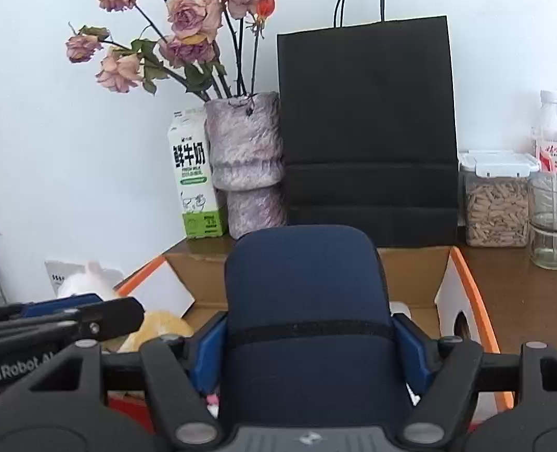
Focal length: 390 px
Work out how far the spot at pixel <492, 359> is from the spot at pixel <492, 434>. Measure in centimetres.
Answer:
roughly 3.9 cm
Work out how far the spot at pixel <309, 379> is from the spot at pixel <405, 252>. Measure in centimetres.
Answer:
roughly 29.1 cm
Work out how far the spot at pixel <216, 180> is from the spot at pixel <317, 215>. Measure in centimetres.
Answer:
roughly 17.8 cm
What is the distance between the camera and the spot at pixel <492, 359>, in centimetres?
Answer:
roughly 8.3 cm
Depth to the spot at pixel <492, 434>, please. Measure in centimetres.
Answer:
roughly 4.9 cm
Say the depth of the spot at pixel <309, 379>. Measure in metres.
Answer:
roughly 0.105 m
